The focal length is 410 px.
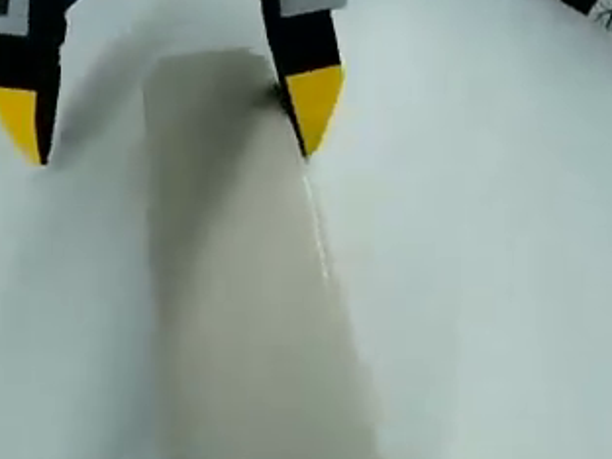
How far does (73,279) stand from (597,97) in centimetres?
37.2

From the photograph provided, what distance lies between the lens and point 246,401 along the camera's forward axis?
11.8 centimetres

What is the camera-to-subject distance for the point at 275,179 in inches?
6.49

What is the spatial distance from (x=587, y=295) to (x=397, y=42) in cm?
18.1

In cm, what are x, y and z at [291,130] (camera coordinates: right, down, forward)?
(-0.6, -4.4, 18.0)

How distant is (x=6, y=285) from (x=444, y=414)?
7.02 inches

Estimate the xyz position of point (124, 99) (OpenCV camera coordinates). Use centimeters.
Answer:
(-9.0, -6.9, 18.9)

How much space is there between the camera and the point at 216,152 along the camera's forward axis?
170mm

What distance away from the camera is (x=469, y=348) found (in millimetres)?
147

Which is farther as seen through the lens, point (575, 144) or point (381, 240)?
point (575, 144)

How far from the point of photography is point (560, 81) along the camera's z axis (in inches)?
10.16

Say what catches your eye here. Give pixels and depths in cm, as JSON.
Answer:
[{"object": "long pale cutlery case", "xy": [252, 399], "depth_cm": 11.8}]

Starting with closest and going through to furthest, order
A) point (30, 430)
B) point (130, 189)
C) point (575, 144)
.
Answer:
point (30, 430) < point (130, 189) < point (575, 144)

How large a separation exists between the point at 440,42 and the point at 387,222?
0.159m

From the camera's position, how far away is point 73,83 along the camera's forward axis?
19.4cm

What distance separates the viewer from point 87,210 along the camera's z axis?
6.11 inches

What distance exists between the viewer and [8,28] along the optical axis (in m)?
0.105

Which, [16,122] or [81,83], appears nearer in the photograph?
[16,122]
